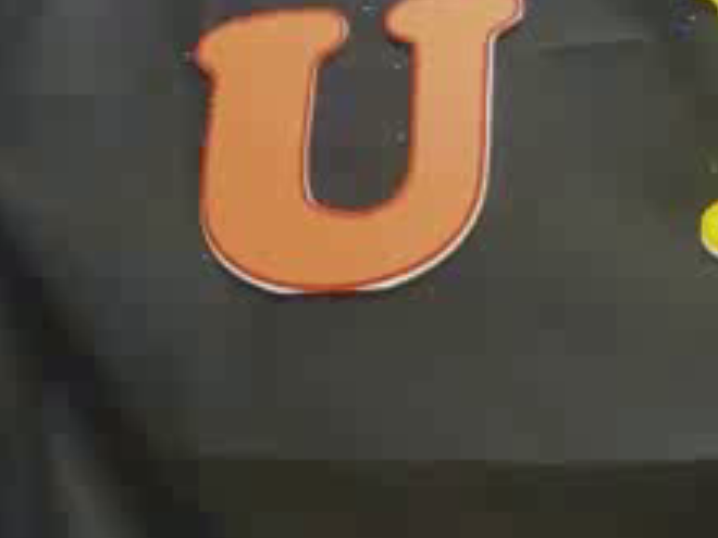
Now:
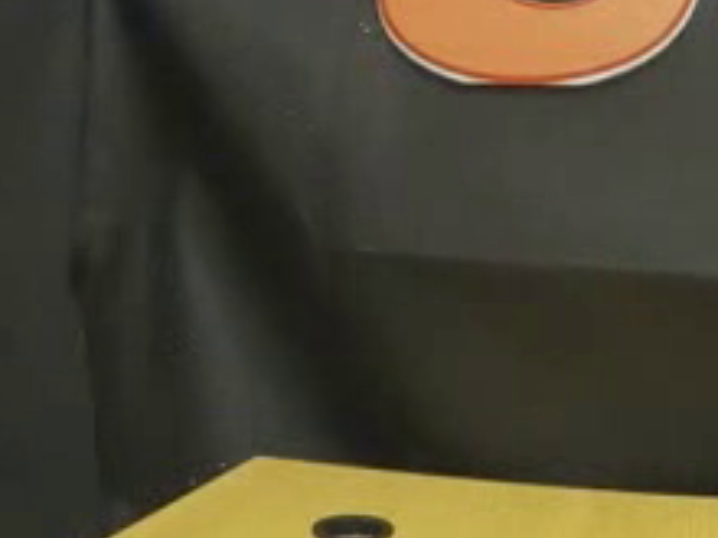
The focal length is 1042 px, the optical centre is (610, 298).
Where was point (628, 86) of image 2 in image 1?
[428, 285]
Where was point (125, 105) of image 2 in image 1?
out of view
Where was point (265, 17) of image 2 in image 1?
[107, 233]
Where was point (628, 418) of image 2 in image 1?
out of view
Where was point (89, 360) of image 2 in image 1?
out of view
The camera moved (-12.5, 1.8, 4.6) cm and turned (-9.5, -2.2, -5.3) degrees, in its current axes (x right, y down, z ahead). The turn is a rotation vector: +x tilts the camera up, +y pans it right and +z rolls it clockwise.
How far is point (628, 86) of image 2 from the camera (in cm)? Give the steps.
Match in image 1: (428, 285)
Lens distortion: too large to triangulate
Depth: about 80.2 cm
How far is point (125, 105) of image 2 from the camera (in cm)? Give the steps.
Match in image 1: out of view, so can't triangulate
Depth: about 87.2 cm
